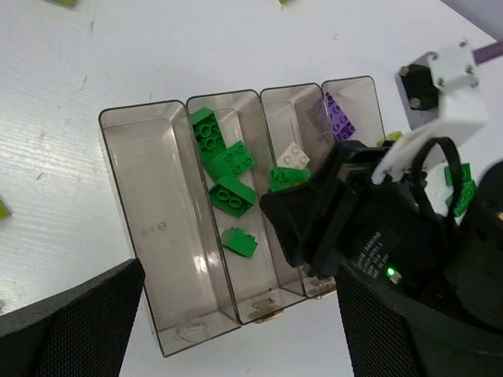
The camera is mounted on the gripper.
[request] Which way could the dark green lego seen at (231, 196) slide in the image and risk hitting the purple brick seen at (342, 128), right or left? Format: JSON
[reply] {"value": "right"}
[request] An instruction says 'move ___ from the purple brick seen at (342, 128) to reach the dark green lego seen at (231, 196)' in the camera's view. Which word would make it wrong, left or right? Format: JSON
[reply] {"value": "right"}
